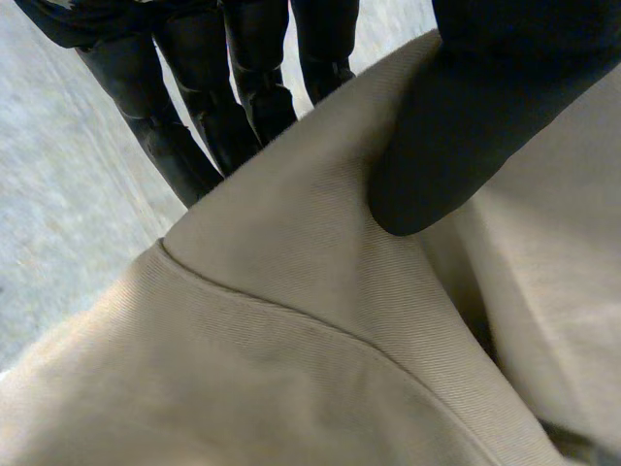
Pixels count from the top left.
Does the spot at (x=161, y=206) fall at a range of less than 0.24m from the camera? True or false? false
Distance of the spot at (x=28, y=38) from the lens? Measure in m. 0.483
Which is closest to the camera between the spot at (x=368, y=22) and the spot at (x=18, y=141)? spot at (x=18, y=141)
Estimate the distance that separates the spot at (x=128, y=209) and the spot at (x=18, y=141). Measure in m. 0.156
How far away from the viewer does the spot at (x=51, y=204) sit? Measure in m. 0.519
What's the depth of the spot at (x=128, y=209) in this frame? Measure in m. 0.567
